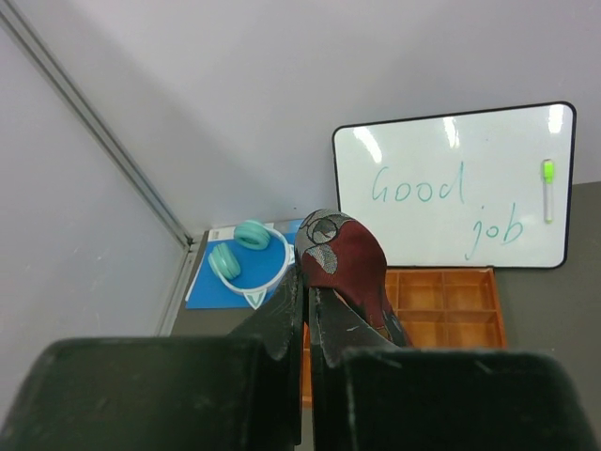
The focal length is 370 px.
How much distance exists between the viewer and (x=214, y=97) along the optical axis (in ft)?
2.39

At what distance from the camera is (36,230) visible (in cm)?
64.1

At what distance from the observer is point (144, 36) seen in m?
0.65

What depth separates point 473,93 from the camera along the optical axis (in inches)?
26.81

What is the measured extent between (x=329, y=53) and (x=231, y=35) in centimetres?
17.4

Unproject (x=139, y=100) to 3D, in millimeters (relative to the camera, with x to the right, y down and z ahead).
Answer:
(-339, -258, 745)

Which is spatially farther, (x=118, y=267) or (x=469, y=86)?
(x=118, y=267)

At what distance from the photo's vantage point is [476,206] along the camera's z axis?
691mm

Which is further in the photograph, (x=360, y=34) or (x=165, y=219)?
(x=165, y=219)

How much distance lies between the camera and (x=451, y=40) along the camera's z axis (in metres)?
0.62

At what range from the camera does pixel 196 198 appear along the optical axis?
94.9 cm

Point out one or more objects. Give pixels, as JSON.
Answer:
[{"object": "dark maroon tie", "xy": [346, 258]}]

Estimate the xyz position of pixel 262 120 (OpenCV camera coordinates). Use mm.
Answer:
(-89, -219, 762)

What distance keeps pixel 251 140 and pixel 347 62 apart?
10.42 inches

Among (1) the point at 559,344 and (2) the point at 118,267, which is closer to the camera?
(1) the point at 559,344

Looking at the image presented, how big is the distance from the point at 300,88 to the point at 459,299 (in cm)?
50.5

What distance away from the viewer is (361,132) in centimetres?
72.6

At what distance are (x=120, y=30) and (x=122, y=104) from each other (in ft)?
0.51
